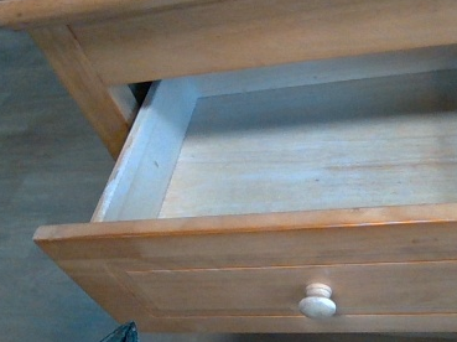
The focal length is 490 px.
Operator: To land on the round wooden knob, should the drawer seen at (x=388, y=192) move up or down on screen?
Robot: Down
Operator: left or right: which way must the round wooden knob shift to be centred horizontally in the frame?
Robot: Left
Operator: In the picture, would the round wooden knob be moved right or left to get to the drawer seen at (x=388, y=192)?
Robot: Right
